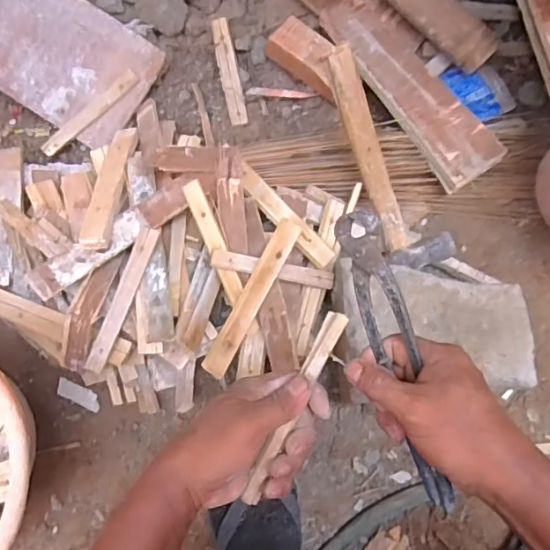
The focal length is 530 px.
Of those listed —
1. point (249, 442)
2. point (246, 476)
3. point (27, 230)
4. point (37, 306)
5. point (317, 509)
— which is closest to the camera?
point (249, 442)

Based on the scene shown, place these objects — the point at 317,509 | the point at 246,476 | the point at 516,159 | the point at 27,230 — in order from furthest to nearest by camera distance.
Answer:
the point at 516,159, the point at 317,509, the point at 27,230, the point at 246,476

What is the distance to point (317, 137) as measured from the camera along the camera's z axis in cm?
74.9

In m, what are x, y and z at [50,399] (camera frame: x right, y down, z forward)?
(-0.274, 0.153, 0.629)

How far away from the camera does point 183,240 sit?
62.0 centimetres

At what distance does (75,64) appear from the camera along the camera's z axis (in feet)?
2.305

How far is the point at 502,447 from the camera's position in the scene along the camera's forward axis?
12.88 inches

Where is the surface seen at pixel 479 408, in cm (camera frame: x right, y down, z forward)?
(13.0, 8.5, 33.7)

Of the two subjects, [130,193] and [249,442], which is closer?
[249,442]

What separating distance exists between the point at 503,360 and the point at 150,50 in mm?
599

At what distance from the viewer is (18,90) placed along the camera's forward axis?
2.252 feet

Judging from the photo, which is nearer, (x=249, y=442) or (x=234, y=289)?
(x=249, y=442)

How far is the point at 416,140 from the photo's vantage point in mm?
707

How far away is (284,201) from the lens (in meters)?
0.664

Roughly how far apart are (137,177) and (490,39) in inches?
20.03

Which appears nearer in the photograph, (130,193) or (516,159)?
(130,193)

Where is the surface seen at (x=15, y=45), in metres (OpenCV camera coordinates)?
(-0.341, -0.300, 0.690)

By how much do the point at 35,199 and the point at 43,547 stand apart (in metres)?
0.419

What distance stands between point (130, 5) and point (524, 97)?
1.908ft

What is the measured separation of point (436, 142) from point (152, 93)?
1.305ft

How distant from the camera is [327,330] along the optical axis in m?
0.393

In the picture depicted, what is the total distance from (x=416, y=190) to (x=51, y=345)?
1.650ft

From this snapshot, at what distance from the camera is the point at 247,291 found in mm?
599
